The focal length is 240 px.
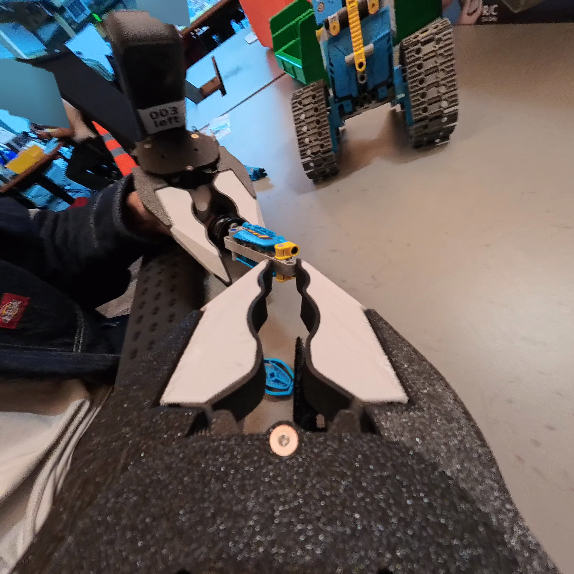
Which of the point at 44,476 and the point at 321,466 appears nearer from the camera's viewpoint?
the point at 321,466

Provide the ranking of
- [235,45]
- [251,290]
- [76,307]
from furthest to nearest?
[235,45]
[76,307]
[251,290]

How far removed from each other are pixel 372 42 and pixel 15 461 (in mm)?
512

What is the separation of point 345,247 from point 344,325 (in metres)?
0.16

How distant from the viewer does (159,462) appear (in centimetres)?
4.8

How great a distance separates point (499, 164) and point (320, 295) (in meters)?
0.23

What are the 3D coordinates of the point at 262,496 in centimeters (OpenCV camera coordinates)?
(-0.4, 3.8, 4.4)

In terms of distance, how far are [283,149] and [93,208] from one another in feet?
0.95

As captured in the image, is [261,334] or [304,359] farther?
[261,334]

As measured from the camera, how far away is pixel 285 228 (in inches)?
11.21

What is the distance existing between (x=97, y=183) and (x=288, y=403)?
3.67 meters

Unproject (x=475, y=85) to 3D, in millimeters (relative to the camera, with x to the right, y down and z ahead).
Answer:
(219, -233, 279)

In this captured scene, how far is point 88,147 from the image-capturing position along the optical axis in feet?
8.39

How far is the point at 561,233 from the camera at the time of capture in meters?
0.16

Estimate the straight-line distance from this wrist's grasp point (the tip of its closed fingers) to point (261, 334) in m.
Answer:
0.09

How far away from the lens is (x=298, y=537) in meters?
0.04

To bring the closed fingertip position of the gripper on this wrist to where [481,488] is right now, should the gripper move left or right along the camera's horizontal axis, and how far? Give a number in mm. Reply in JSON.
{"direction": "right", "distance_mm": 39}

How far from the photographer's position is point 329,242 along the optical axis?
0.803 ft

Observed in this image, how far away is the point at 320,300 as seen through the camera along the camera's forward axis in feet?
0.33

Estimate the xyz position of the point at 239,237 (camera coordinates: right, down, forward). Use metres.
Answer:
(-0.033, -0.035, 0.170)

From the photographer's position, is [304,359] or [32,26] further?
[32,26]

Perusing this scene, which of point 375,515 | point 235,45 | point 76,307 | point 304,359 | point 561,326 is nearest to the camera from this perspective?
point 375,515

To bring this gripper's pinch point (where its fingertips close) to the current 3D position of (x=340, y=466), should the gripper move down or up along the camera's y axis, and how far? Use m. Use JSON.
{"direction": "down", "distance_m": 0.051}

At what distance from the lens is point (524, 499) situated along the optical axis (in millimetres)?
111

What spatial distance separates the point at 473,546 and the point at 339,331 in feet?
0.18

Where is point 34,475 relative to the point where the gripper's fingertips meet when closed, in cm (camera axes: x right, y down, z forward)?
(-25.9, 20.9, 9.6)

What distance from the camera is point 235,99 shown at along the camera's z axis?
0.66m
